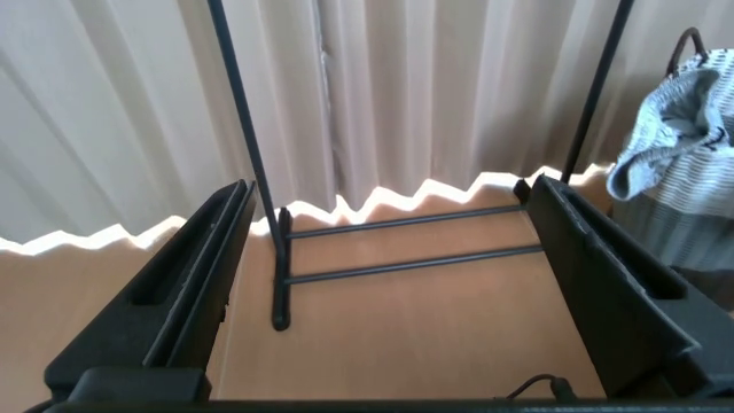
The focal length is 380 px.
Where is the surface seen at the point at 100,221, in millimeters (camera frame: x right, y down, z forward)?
(-783, 50, 1109)

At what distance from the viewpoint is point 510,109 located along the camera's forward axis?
1069mm

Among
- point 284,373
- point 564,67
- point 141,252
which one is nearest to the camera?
point 284,373

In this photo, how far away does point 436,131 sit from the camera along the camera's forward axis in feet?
3.523

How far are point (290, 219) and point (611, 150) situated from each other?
1.015 metres

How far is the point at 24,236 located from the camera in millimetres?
1122

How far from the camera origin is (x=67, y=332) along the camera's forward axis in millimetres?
916

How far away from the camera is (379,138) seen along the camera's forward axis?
41.02 inches

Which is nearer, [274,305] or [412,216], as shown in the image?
[274,305]

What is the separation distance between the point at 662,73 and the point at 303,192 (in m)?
1.041

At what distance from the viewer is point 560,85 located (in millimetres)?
981

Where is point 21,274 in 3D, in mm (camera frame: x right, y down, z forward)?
(-980, 200, 1065)

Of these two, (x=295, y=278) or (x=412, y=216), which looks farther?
(x=412, y=216)

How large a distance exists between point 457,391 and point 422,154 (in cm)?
62.9

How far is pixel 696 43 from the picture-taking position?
776 millimetres

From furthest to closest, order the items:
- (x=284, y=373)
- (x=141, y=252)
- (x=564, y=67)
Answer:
(x=141, y=252) > (x=564, y=67) > (x=284, y=373)

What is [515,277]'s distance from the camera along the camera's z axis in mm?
946

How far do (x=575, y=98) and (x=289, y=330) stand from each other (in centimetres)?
97.8

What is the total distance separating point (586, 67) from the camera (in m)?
0.978

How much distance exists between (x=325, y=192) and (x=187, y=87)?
0.444 m

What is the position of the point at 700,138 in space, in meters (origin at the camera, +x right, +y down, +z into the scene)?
(0.492, -0.098, 0.543)

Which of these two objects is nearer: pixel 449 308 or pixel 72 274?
pixel 449 308

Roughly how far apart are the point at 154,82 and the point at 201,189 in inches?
12.80
